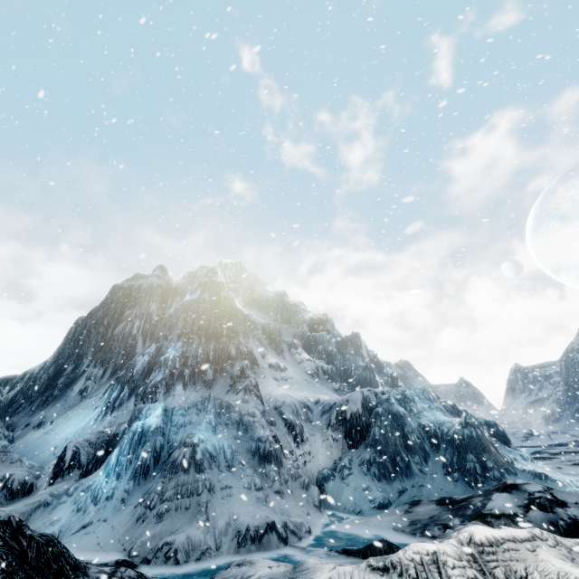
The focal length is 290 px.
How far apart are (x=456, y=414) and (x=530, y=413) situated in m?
88.2

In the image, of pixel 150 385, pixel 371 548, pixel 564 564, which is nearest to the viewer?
pixel 564 564

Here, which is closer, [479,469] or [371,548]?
[371,548]

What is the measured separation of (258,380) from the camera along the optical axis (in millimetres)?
23828

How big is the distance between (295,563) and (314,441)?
7712 mm

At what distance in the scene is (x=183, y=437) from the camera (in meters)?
12.0

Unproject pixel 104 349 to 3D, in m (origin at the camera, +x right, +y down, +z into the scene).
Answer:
(-19.32, 6.28, 30.23)

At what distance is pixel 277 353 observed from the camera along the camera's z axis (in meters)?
31.3

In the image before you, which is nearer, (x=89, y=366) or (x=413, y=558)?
(x=413, y=558)

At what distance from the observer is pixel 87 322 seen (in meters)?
33.7

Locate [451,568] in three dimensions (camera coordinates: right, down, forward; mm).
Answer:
(1770, 3043, 3156)

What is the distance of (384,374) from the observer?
35.9 meters

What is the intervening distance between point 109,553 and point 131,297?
32228 millimetres

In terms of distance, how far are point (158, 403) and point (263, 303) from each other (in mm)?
31173

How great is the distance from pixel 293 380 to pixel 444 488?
50.6 feet

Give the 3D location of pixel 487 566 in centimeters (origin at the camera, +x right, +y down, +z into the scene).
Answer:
(218, 306, 320)

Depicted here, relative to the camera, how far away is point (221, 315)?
2733 centimetres

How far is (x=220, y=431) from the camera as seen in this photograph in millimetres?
12734

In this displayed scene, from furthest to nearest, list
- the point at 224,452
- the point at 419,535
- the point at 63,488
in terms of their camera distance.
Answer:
the point at 63,488 → the point at 224,452 → the point at 419,535

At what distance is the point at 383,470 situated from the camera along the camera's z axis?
513 inches

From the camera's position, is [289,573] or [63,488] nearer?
[289,573]

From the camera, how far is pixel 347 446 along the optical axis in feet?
48.9

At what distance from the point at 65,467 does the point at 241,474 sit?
30.6 ft
